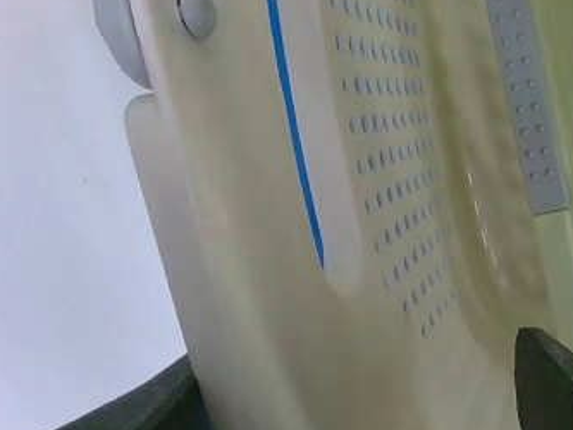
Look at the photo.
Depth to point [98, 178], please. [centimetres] 33.5 centimetres
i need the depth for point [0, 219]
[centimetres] 35.6 centimetres
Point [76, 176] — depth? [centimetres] 33.9 centimetres
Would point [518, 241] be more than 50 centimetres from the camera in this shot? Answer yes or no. No
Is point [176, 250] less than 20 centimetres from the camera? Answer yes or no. Yes
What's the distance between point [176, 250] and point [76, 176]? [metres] 0.255 metres
